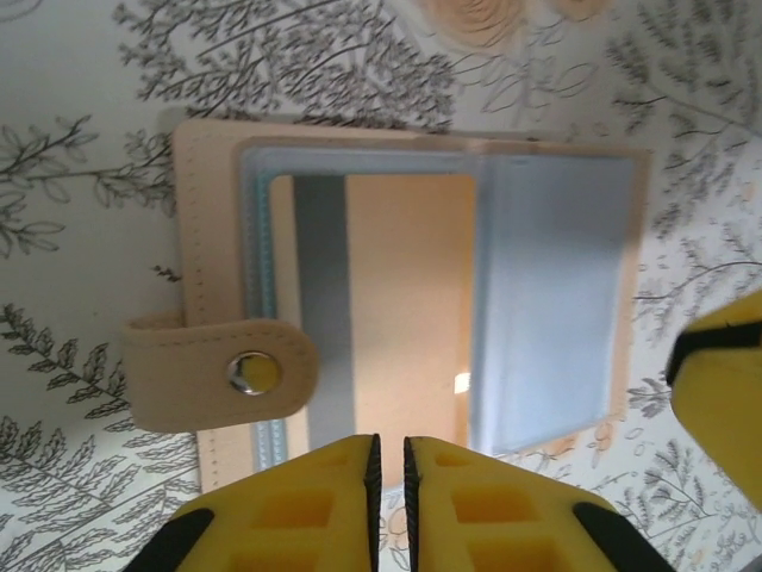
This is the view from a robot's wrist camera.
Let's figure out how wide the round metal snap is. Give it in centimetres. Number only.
1.0
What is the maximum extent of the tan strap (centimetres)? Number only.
3.8
